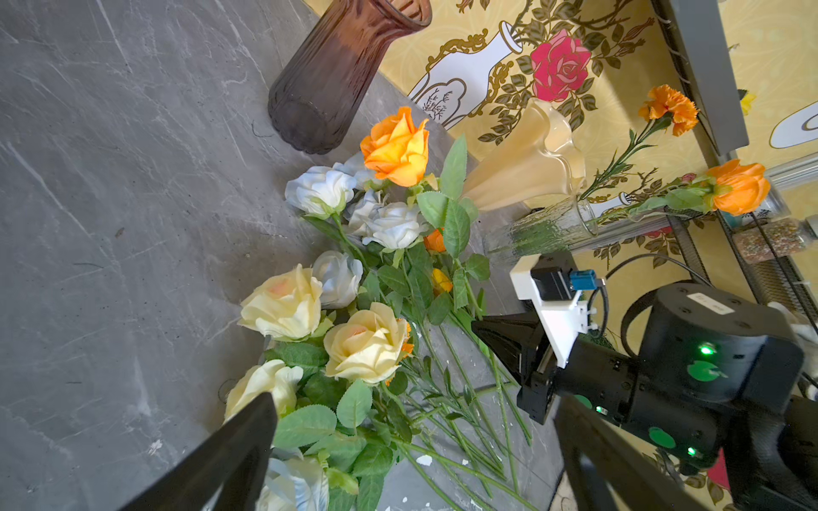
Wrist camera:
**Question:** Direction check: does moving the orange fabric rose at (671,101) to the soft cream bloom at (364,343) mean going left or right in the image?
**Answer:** left

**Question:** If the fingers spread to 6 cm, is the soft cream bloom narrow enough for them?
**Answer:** no

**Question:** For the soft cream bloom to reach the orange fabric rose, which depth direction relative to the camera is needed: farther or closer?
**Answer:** farther

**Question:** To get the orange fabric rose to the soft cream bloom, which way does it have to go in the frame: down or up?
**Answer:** down

